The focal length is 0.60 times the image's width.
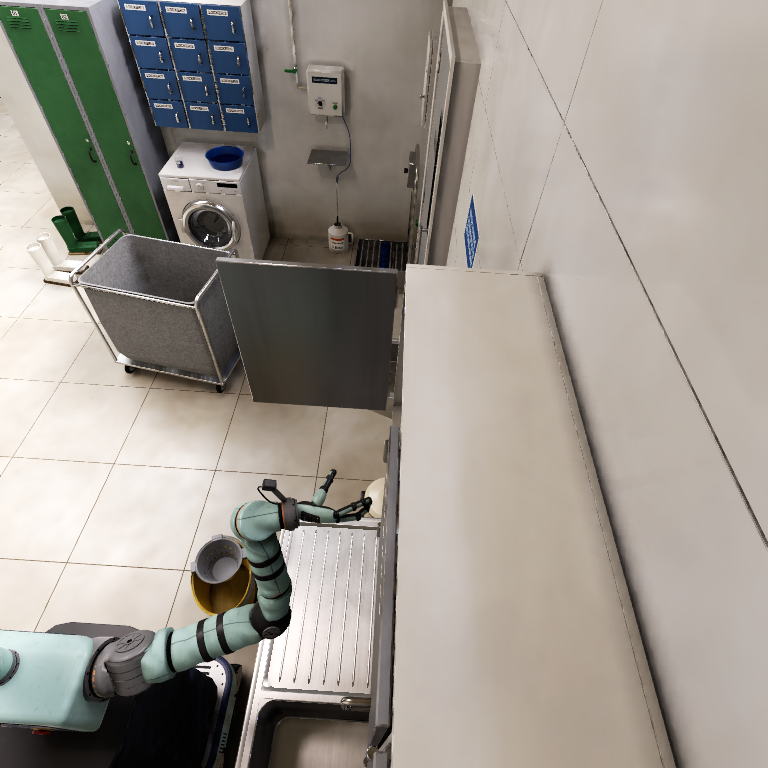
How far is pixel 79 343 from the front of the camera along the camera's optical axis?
3.511 m

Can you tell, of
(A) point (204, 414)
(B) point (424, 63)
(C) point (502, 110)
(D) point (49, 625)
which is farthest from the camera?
(B) point (424, 63)

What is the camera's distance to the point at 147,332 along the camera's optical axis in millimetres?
2935

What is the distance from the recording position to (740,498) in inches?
14.88

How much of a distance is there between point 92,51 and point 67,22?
17.1 centimetres

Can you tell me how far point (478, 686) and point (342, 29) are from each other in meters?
3.896

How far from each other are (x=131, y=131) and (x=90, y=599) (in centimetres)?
306.8

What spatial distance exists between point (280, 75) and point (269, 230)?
1321mm

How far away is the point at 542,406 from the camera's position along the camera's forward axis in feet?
2.255

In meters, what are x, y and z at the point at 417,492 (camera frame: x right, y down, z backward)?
(0.042, 0.136, -0.590)

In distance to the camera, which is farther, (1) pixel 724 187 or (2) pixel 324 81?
(2) pixel 324 81

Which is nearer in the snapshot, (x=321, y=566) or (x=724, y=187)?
(x=724, y=187)

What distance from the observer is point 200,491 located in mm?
2795

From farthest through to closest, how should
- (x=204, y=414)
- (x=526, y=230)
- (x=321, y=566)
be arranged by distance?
(x=204, y=414)
(x=321, y=566)
(x=526, y=230)

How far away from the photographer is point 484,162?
5.198 feet

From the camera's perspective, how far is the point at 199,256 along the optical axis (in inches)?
120.29

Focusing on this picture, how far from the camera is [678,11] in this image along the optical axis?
20.07 inches

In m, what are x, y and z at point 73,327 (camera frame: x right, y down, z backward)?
(-2.376, -0.432, -3.614)

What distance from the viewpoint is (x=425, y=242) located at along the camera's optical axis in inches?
106.32

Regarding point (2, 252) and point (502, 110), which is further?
point (2, 252)

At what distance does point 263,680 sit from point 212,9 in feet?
12.032

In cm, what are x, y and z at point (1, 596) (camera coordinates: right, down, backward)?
(-192.8, 107.1, -238.1)

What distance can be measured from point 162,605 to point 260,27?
3677mm
